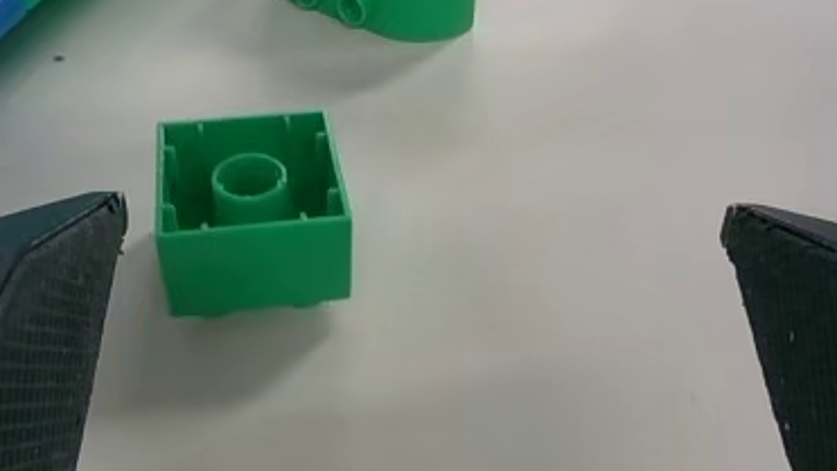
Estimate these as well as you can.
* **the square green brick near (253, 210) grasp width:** 3.1 cm
